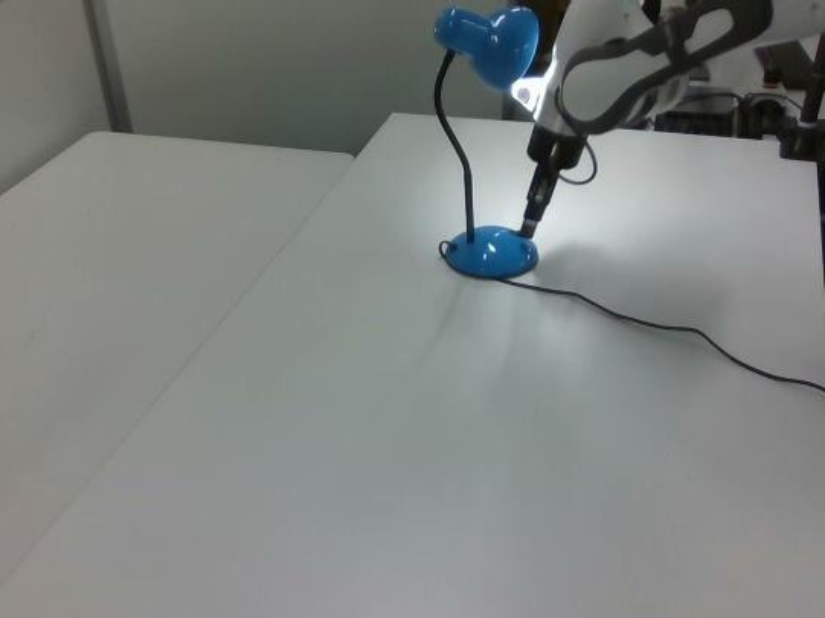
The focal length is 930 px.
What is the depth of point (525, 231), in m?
1.365
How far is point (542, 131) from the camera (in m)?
1.261
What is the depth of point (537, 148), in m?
1.270
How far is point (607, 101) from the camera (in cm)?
107.0
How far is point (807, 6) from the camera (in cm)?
93.9
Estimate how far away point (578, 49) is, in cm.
116.6
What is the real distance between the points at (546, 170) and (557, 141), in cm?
4.1
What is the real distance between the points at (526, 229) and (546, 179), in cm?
9.8
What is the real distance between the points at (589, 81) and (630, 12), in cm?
13.5
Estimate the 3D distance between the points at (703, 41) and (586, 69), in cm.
13.4
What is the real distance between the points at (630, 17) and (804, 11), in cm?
23.1
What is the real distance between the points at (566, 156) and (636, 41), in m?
0.241
